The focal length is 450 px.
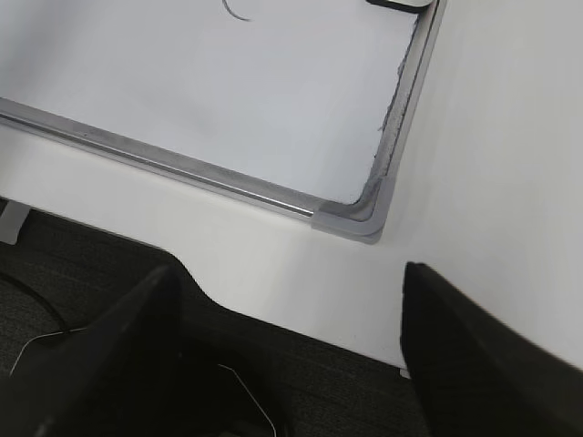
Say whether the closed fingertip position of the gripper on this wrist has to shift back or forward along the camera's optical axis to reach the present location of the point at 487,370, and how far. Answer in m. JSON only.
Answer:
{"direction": "back", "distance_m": 0.047}

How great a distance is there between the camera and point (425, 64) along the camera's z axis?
355 millimetres

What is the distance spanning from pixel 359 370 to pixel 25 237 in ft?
2.49

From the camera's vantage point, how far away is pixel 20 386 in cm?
6.9

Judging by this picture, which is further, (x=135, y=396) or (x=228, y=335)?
(x=228, y=335)

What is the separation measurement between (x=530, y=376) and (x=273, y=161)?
11.08 inches

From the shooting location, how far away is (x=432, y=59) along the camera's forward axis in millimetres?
367

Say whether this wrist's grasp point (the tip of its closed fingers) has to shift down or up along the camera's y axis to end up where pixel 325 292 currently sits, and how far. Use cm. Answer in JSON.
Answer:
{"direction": "down", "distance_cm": 3.9}

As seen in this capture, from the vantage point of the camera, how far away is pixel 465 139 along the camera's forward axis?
343 mm

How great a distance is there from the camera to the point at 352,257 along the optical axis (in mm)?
322

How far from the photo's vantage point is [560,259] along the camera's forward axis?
31.2cm

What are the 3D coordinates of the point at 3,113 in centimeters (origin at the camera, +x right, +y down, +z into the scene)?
(-23.4, -7.1, 36.3)

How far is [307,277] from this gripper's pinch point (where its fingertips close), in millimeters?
201

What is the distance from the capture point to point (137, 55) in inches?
14.88

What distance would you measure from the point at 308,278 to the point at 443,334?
0.23m

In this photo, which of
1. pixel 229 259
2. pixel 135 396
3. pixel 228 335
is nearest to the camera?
pixel 135 396

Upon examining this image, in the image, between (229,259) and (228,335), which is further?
(228,335)

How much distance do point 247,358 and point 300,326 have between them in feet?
2.09

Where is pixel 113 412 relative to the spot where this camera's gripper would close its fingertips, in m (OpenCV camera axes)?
(-0.030, 0.011, -0.043)

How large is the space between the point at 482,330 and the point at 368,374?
85.4cm

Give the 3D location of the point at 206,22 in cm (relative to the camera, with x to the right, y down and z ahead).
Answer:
(-7.4, -15.3, 38.4)

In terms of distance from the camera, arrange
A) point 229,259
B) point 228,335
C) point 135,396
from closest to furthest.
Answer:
point 135,396 < point 229,259 < point 228,335

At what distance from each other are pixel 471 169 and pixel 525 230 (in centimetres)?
5.7

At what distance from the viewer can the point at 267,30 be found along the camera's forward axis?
37.7 cm

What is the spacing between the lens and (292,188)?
1.094 feet

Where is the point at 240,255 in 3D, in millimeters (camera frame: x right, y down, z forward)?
(-39, 39, 328)
